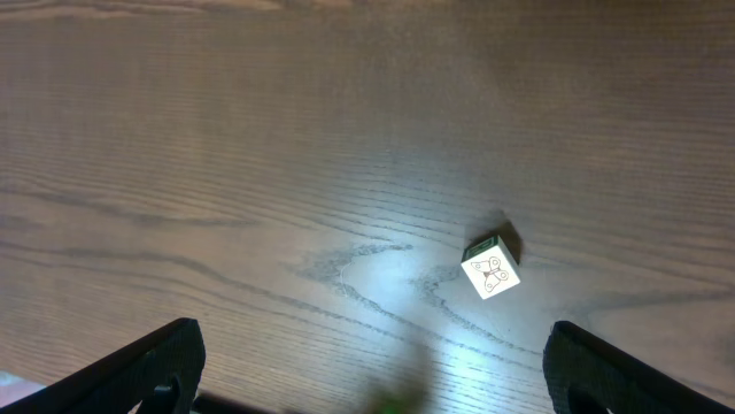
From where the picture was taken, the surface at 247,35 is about 31 centimeters away.
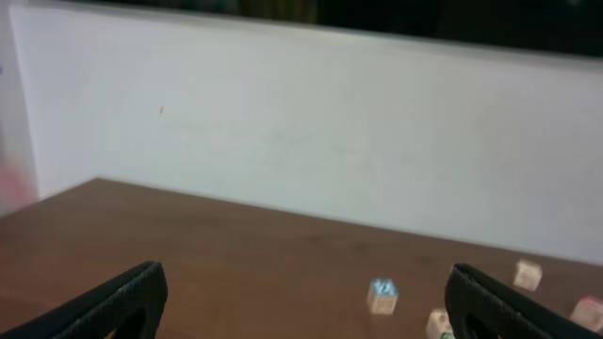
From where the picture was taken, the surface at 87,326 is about 6 centimeters away.
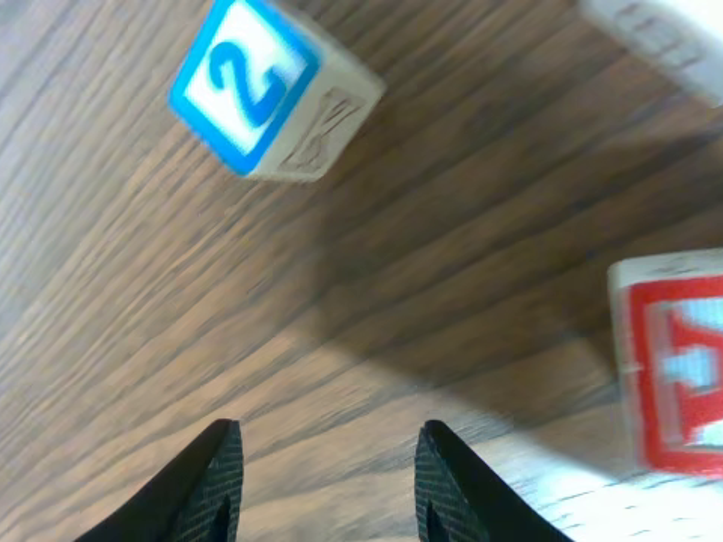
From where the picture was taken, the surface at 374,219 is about 12 centimeters away.
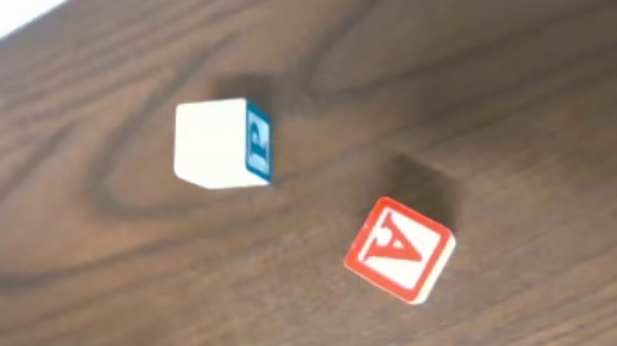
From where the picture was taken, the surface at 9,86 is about 31 centimeters away.
